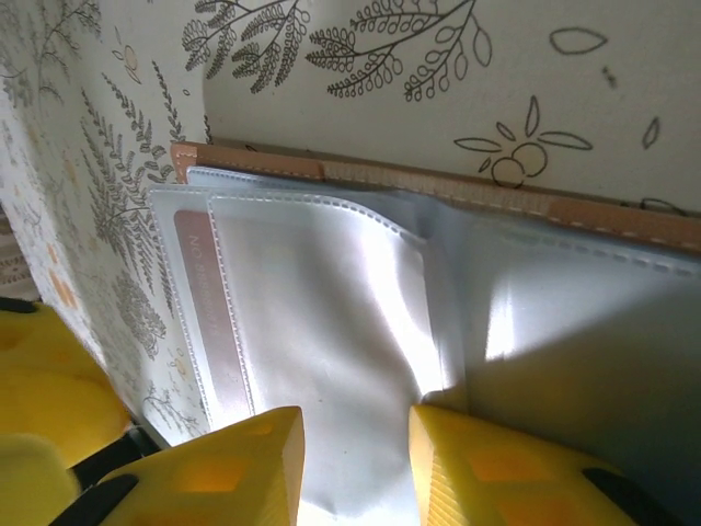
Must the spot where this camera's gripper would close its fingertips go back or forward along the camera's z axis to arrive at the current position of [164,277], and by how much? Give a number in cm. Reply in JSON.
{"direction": "forward", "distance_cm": 9.2}

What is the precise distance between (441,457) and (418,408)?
0.73 inches

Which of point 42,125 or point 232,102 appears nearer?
point 232,102

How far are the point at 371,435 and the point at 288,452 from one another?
33 mm

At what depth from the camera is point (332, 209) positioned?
8.1 centimetres

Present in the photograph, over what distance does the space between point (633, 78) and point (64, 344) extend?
0.114m

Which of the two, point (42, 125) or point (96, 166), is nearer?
point (96, 166)

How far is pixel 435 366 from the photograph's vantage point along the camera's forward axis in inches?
3.23

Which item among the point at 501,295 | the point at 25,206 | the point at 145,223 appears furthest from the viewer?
the point at 25,206

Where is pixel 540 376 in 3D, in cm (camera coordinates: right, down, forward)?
(3.0, 1.9, 6.9)

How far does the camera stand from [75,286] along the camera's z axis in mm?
339

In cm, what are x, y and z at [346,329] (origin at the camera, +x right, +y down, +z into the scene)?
(-0.2, 1.4, 9.3)

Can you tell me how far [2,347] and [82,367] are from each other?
0.017 m

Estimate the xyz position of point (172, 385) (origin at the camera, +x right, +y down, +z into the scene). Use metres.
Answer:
(-0.102, 0.069, 0.239)

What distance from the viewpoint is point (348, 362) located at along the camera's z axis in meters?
0.097

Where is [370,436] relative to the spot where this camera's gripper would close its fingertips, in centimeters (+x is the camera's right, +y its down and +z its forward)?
(0.3, 0.7, 1.0)

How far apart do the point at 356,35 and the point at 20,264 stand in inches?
24.69

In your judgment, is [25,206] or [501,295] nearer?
[501,295]

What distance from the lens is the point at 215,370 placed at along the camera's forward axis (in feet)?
0.462

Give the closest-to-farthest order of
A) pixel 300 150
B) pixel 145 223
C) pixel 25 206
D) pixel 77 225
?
pixel 300 150 → pixel 145 223 → pixel 77 225 → pixel 25 206

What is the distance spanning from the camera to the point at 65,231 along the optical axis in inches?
11.52

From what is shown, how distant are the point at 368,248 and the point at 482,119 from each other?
30 mm

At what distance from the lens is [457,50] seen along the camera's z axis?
63 mm

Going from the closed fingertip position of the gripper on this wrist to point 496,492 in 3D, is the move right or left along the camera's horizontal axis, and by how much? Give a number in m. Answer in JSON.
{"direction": "right", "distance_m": 0.018}

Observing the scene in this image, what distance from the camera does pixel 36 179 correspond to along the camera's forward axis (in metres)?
0.296

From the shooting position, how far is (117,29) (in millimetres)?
134

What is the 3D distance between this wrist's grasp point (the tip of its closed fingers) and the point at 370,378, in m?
0.010
